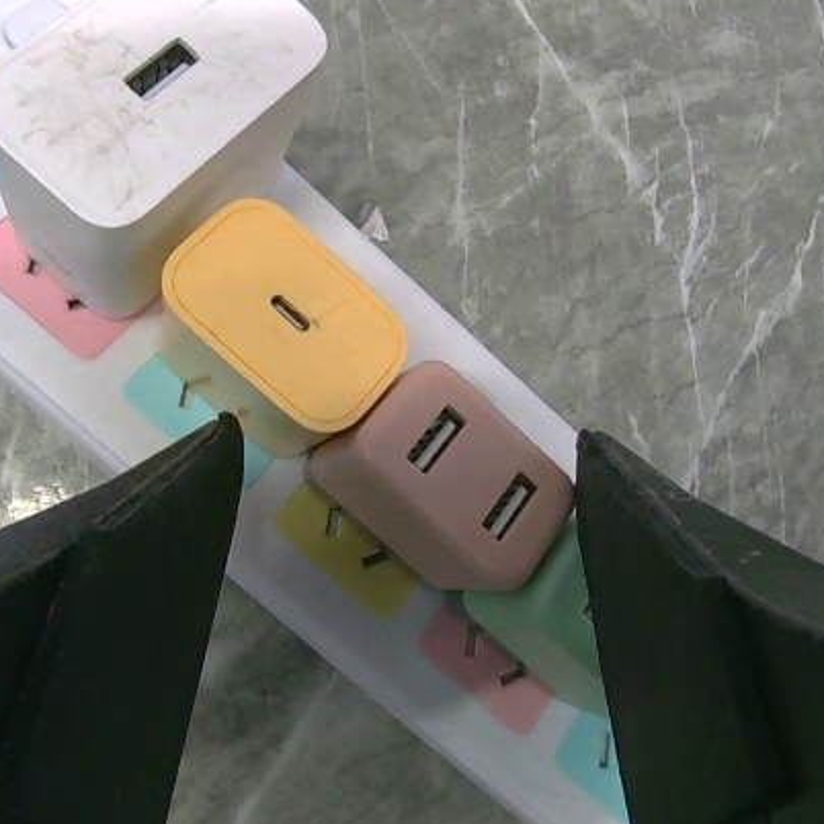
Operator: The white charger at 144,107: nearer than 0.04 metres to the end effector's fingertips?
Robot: no
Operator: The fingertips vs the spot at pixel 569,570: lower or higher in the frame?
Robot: Higher.
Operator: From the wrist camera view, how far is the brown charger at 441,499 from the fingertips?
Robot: Roughly 1.5 centimetres.
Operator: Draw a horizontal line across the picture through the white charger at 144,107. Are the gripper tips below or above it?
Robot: Below.
